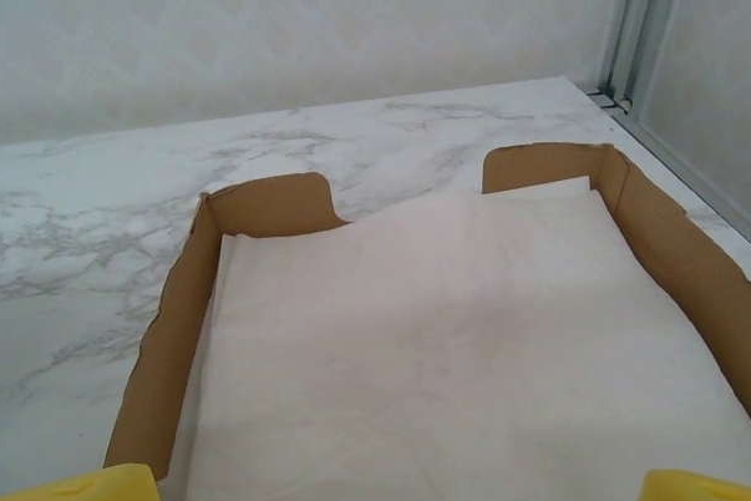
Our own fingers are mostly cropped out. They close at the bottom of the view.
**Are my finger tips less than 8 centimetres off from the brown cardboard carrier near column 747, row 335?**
no

